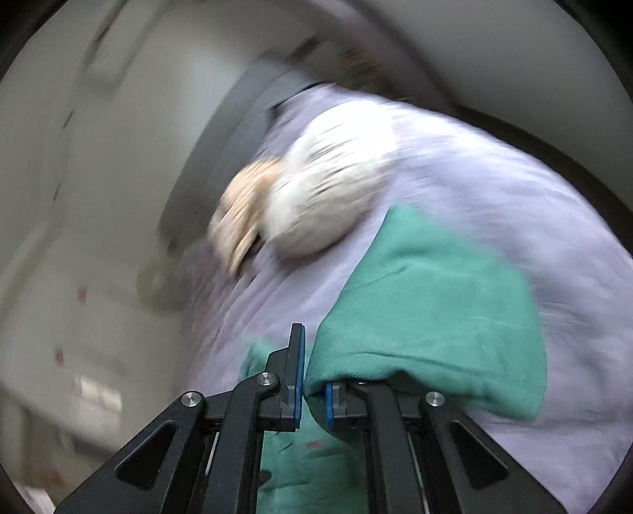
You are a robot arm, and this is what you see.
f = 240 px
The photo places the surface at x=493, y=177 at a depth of 195 mm.
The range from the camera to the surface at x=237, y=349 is 554 mm.
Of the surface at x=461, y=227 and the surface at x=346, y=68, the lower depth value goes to the surface at x=461, y=227.
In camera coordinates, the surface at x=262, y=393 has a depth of 72 mm.
